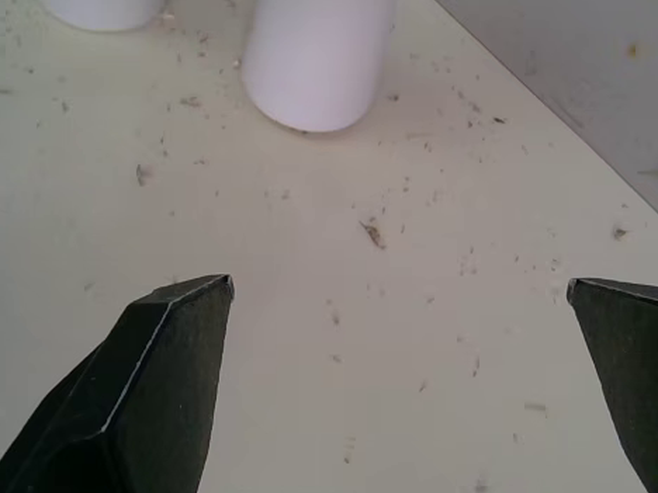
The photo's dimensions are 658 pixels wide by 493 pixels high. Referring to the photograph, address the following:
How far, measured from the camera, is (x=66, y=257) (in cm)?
26.1

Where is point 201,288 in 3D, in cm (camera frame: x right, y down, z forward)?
(-2.1, 0.7, 9.2)

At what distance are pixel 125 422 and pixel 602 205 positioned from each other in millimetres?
375

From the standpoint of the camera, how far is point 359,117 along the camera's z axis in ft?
1.102

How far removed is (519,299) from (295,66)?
0.590 ft

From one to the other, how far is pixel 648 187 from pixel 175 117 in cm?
33.0

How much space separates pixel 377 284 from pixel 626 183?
219 mm

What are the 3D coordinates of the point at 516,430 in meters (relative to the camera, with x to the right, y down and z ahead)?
(0.094, 0.092, 0.273)

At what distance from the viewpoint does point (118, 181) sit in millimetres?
288

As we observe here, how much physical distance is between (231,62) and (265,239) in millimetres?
129

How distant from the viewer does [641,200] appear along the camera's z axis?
0.383 metres

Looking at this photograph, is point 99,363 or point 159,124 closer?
point 99,363

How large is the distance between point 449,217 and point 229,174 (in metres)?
0.130

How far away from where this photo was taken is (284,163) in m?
0.321

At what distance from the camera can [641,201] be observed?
15.06 inches

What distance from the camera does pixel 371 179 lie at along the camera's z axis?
13.01 inches

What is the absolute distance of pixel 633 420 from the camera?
0.083 m

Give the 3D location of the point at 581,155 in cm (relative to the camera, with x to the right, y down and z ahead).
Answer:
(18.2, -6.6, 39.0)

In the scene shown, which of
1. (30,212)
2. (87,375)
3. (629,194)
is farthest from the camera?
(629,194)

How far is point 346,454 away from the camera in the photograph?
0.248 metres

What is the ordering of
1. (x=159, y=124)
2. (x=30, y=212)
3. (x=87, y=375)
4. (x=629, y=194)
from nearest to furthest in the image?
1. (x=87, y=375)
2. (x=30, y=212)
3. (x=159, y=124)
4. (x=629, y=194)

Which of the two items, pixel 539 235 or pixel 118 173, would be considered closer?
pixel 118 173

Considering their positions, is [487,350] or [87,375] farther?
[487,350]
